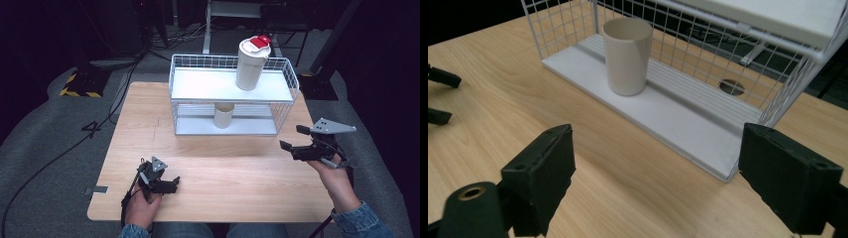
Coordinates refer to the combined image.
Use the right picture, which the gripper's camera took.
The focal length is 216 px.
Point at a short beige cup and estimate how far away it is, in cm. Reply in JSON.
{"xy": [626, 55], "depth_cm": 29.8}
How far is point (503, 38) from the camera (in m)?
0.501
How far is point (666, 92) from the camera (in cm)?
37.3
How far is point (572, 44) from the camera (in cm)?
49.7
